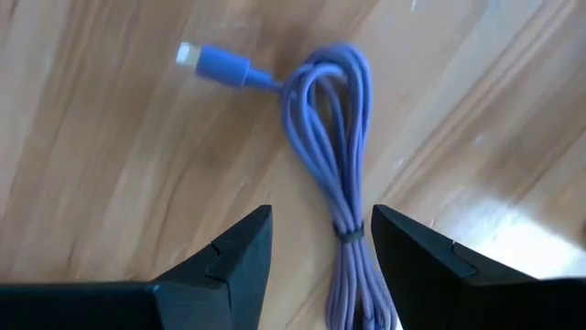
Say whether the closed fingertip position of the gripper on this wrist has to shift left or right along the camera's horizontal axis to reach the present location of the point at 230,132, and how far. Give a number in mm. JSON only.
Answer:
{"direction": "left", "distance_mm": 37}

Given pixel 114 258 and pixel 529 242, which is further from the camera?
pixel 529 242

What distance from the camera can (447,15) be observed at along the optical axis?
0.108m

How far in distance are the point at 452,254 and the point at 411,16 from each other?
3.31 inches

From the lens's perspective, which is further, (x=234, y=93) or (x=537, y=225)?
(x=537, y=225)

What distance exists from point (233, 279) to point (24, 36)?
0.344ft

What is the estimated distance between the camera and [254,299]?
7.9 centimetres

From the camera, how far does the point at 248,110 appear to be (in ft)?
0.371

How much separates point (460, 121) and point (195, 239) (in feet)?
0.415

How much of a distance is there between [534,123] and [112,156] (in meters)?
0.178

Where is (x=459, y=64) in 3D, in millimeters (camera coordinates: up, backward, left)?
(39, -116, -63)

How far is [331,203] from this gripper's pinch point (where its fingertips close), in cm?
1.6

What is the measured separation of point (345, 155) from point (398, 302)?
5.5 centimetres

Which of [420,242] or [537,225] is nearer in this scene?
[420,242]

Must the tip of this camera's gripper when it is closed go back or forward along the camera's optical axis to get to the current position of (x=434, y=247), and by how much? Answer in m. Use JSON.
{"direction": "back", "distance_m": 0.037}

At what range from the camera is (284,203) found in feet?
0.430

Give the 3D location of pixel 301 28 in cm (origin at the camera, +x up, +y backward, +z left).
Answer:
(4.8, -10.4, -0.1)

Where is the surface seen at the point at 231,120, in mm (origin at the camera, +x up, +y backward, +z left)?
(17, -114, 26)

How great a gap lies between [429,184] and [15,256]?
0.604 ft

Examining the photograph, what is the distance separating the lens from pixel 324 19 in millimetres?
104

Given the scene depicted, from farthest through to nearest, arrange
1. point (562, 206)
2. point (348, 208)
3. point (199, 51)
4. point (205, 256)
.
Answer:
point (562, 206) → point (348, 208) → point (199, 51) → point (205, 256)

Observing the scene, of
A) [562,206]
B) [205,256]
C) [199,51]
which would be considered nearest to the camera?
[205,256]

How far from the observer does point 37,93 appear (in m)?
0.102

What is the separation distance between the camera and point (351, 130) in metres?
0.115

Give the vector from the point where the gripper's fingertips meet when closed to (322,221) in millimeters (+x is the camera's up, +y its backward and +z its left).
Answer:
(-8, -28, -1)

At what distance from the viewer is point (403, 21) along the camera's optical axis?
4.22 inches

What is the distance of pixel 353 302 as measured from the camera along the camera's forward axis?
146 millimetres
